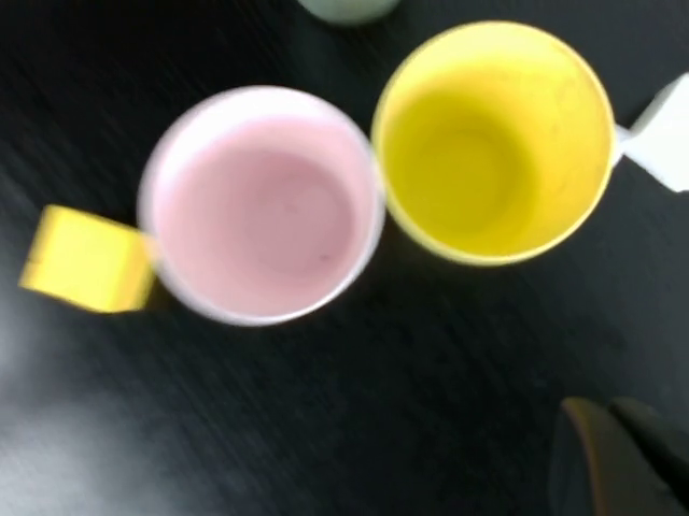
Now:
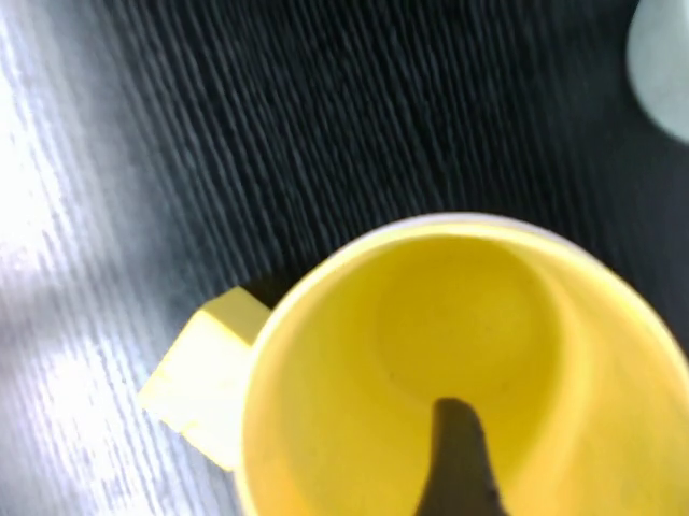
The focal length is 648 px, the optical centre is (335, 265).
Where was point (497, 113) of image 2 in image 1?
[222, 45]
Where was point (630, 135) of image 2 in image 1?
[304, 35]
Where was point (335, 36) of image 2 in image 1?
[107, 29]
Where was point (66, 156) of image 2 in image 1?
out of view
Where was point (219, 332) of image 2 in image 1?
[73, 215]
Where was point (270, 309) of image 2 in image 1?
[117, 218]
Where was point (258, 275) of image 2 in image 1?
[102, 198]
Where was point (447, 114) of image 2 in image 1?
[192, 55]
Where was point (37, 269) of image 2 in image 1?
out of view
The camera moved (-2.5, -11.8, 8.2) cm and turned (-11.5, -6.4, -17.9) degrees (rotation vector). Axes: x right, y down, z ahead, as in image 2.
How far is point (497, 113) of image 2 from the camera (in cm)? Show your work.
Same point in image 1: (222, 45)
Lens distortion: small
Corrected for the turn = (222, 45) rotated by (11.5, 6.4, 17.9) degrees = (388, -124)
Shift in y = -124 - 113 = -237 px
Pixels from centre = -124 - 265 = -389 px
Depth = (focal length * move down - pixels from centre * move ahead) / shift = (648 * (-11.8) - (-389) * 8.2) / (-237) = (-7646.4 - (-3189.8)) / (-237) = -4456.6 / (-237) = 18.8 cm
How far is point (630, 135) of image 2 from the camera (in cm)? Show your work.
Same point in image 1: (304, 35)
Lens distortion: small
Corrected for the turn = (304, 35) rotated by (11.5, 6.4, 17.9) degrees = (478, -112)
Shift in y = -112 - 135 = -247 px
Pixels from centre = -112 - 265 = -377 px
Depth = (focal length * move down - pixels from centre * move ahead) / shift = (648 * (-11.8) - (-377) * 8.2) / (-247) = (-7646.4 - (-3091.4)) / (-247) = -4555 / (-247) = 18.4 cm
